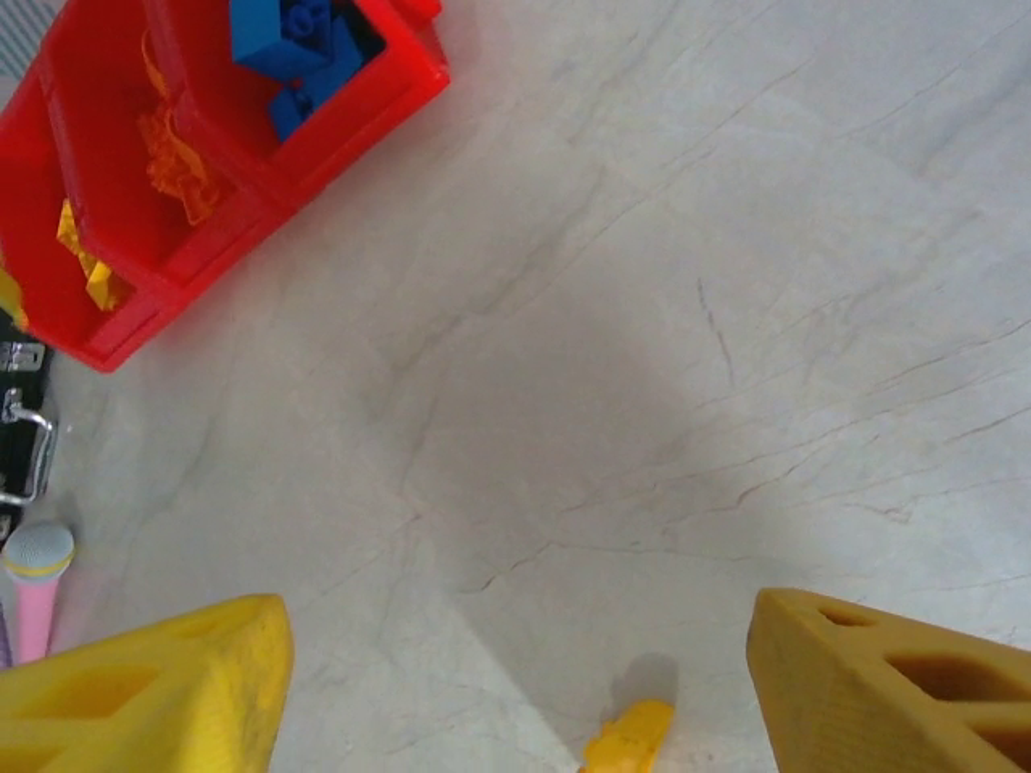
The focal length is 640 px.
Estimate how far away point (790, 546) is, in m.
0.242
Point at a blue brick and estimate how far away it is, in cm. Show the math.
Location: (281, 36)
Opposite edges: (232, 41), (331, 41)
Apparent size = 331 − 232 = 99 px
Real size ≈ 4.7 cm
Distance = focal length × real size ÷ apparent size = 640 × 4.7 ÷ 99 = 30.4 cm
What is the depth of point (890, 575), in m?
0.224
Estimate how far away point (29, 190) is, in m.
0.469
